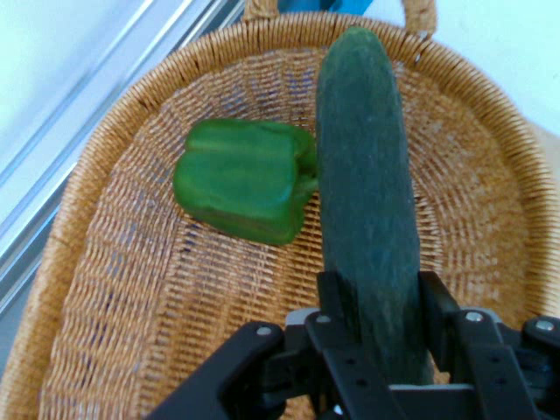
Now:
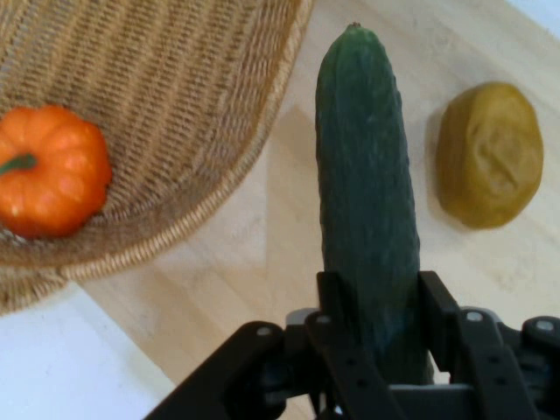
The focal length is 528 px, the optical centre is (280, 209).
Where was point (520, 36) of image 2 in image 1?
out of view
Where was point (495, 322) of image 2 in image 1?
on the gripper
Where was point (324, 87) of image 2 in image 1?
moved
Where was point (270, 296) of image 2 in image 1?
out of view
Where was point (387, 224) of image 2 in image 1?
moved
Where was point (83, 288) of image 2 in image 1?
out of view
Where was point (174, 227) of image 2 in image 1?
out of view
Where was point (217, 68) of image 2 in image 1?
hidden
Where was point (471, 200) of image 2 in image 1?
out of view
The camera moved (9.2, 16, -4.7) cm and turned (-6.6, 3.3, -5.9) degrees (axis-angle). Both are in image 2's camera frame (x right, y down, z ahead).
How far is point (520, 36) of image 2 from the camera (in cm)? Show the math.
In image 1: out of view, so can't triangulate
Depth by eye ~ 37.9 cm
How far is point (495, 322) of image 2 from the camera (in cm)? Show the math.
In image 1: it moves with the camera, so can't triangulate
Depth by eye ~ 13.2 cm
